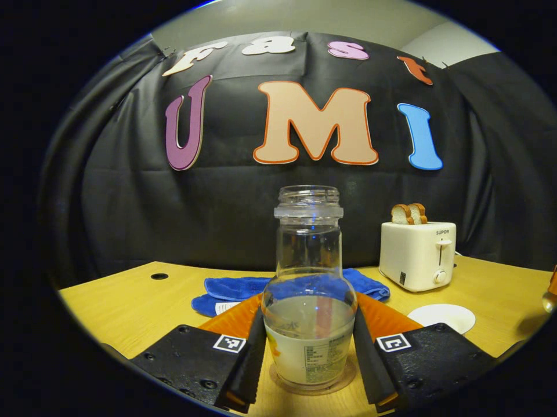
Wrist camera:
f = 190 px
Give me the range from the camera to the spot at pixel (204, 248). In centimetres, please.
Roughly 53.7 centimetres

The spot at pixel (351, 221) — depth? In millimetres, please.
Roughly 473 millimetres

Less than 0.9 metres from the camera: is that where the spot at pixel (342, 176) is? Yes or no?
Yes

